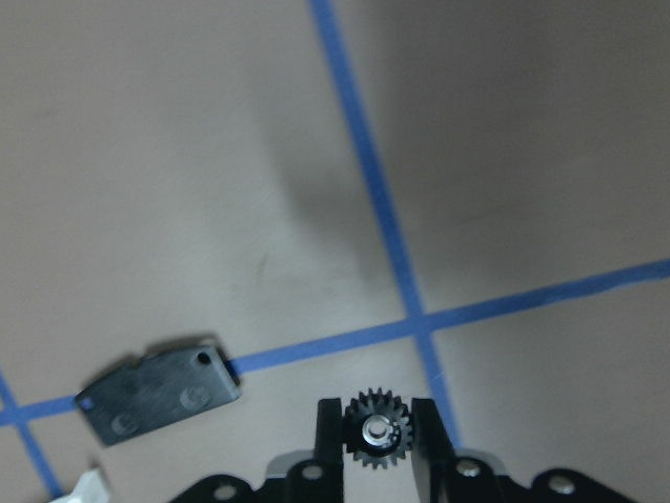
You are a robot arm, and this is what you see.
est. distance pixel (164,73) to pixel (100,45) (inches): 1.2
pixel (216,481) or pixel (399,301) in front: pixel (216,481)
range to pixel (100,45) (inches): 8.7
pixel (481,256) z-depth (inches): 9.5
distance from camera to pixel (73,247) (inches): 9.8
pixel (164,73) camera distance (inches): 8.8
